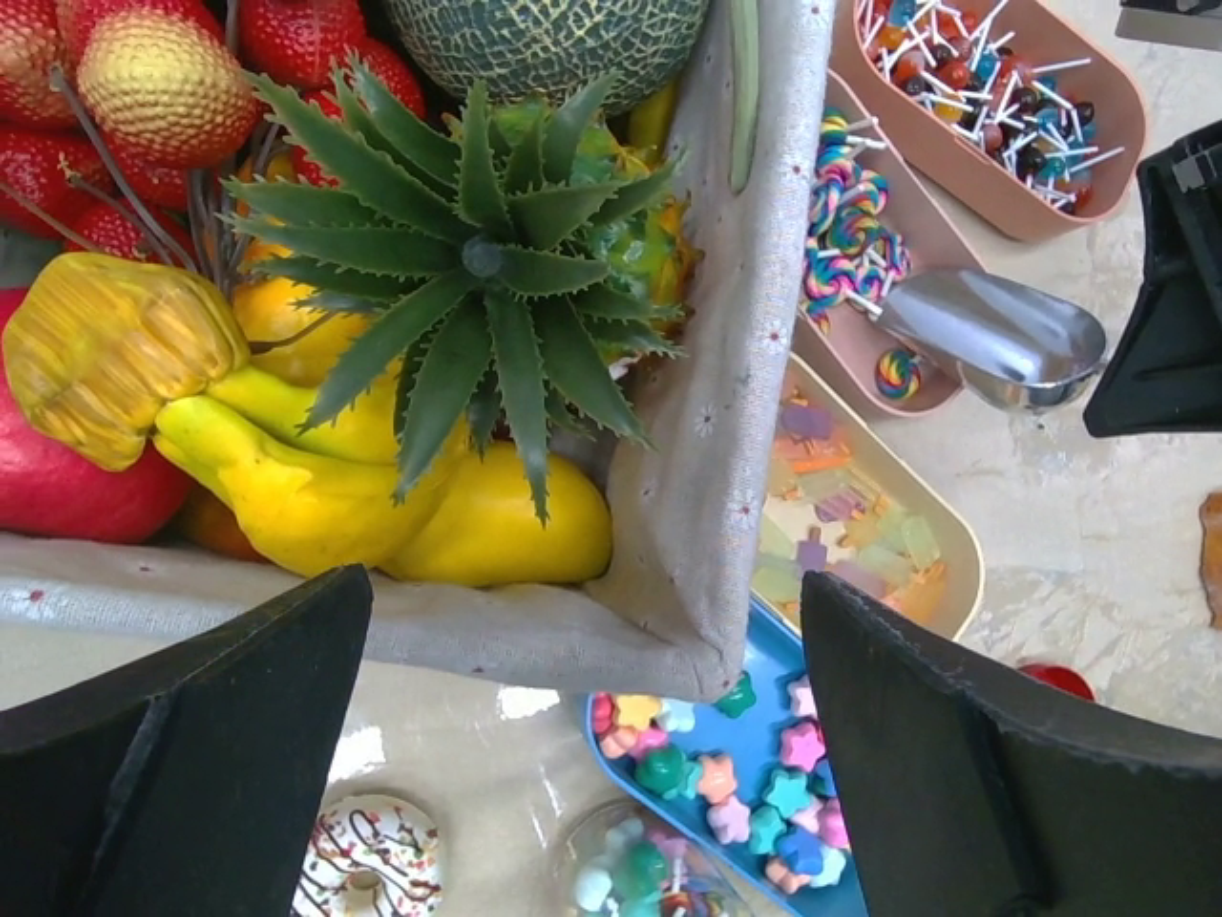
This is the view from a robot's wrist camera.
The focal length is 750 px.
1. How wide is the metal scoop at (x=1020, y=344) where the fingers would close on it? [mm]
49 mm
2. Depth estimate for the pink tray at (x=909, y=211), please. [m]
0.390 m
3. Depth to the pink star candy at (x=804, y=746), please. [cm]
37.2 cm
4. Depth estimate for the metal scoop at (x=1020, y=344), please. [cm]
32.7 cm
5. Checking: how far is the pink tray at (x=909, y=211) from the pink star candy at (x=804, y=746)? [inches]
11.1 in
